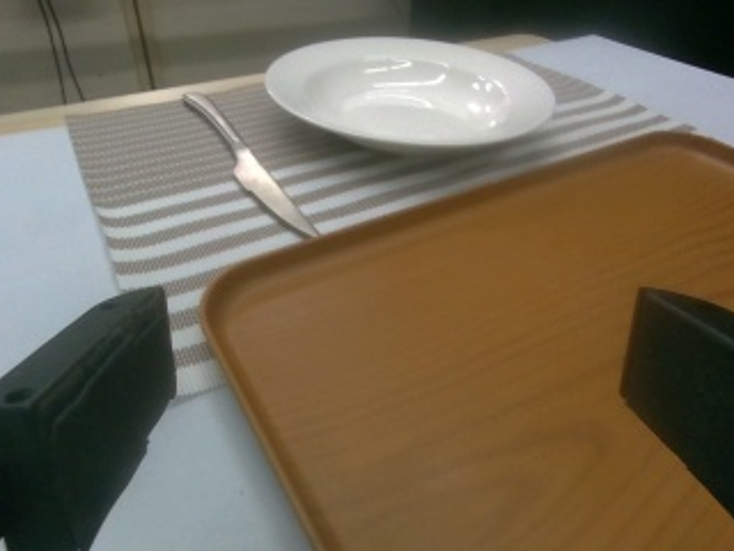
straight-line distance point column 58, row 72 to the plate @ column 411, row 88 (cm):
112.1
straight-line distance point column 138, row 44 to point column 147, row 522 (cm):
138.7
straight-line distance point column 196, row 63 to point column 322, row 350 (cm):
138.3
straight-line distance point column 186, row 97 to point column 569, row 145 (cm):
30.2
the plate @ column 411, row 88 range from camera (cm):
42.5
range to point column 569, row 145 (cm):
37.8
